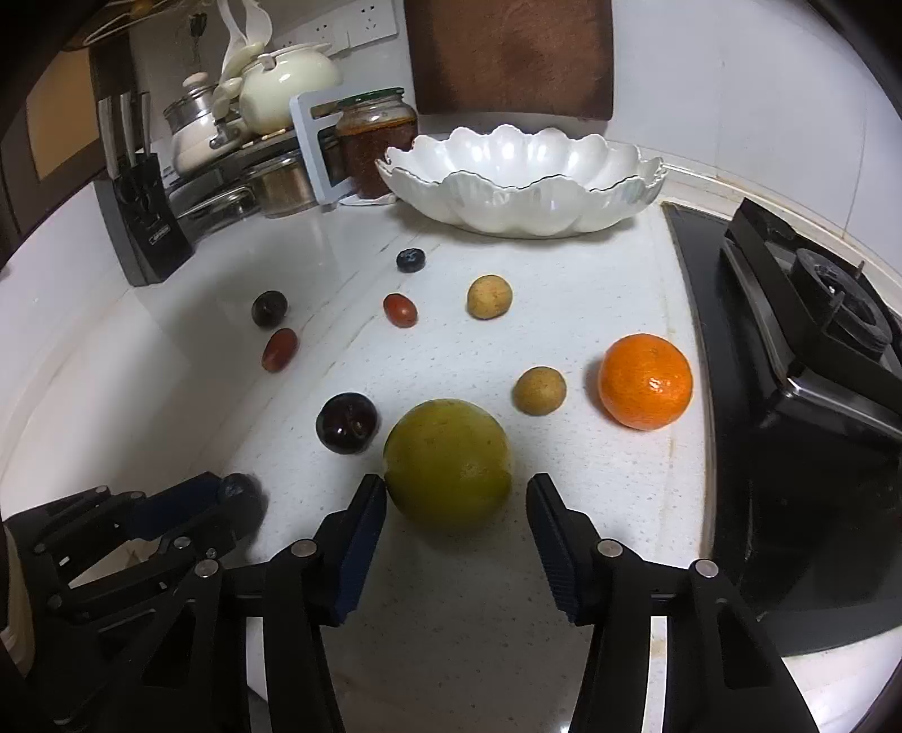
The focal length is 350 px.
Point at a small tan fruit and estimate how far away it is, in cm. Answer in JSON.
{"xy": [490, 296], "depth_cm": 19.3}
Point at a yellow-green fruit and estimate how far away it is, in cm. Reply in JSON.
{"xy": [446, 454], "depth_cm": 10.3}
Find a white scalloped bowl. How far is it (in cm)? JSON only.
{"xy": [505, 204], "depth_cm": 21.6}
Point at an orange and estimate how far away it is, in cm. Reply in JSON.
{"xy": [643, 375], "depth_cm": 12.7}
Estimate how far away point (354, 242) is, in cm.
30.8
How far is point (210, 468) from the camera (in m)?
0.156
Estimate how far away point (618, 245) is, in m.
0.259
